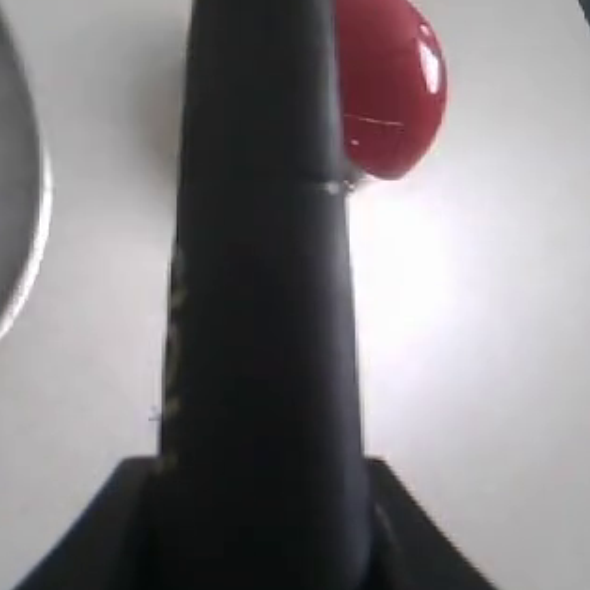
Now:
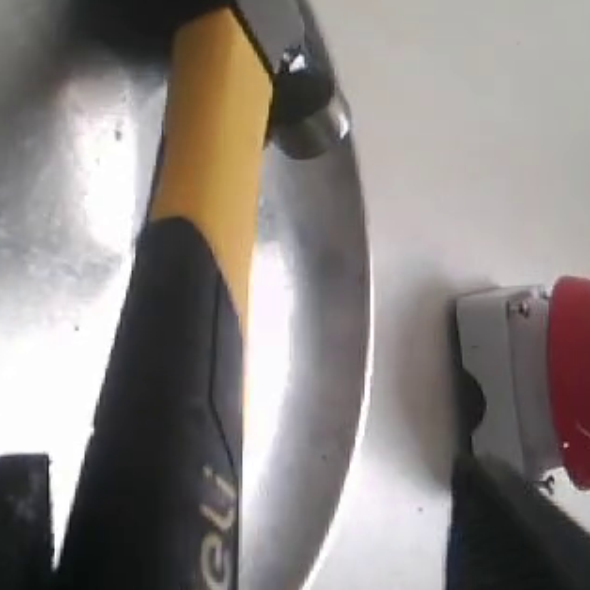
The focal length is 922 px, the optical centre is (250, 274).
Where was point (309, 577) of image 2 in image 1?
[14, 317]
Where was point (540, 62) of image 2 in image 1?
out of view
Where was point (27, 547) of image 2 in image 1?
on the gripper
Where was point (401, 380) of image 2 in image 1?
[150, 137]
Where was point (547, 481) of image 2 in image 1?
[350, 185]
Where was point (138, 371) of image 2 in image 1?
out of view
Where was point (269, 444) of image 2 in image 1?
out of view
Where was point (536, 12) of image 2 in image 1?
out of view
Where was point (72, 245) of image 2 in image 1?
out of view
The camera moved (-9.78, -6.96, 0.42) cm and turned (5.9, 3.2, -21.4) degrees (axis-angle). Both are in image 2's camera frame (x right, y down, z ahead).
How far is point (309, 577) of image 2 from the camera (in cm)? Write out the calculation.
In image 1: (14, 317)
Lens distortion: small
Corrected for the turn = (14, 317) rotated by (-5.9, -3.2, 21.4) degrees = (-59, 311)
Disparity in x = -59 - 309 = -368 px
Pixels from centre = -59 - 250 = -309 px
Depth = (focal length * move right - pixels from centre * move ahead) / disparity = (922 * (-9.78) - (-309) * 0.42) / (-368) = (-9017.16 - (-129.78)) / (-368) = -8887.38 / (-368) = 24.2 cm
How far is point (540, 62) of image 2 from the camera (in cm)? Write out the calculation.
In image 1: out of view, so can't triangulate
Estimated depth ~ 54.1 cm
